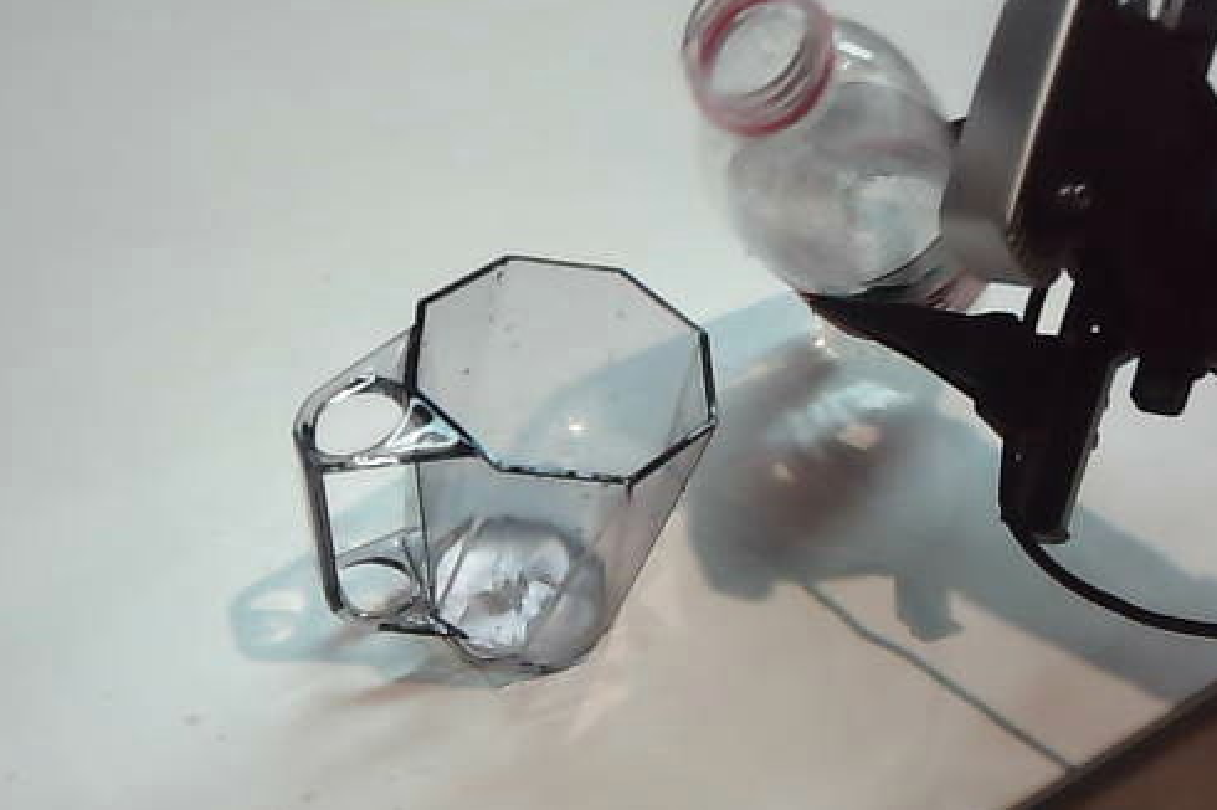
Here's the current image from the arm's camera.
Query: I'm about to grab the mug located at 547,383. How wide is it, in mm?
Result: 92 mm
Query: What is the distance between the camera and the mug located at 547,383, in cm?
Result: 32.3 cm
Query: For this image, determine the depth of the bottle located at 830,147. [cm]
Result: 28.5 cm
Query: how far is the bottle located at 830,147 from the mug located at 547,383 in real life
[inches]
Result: 3.8 in
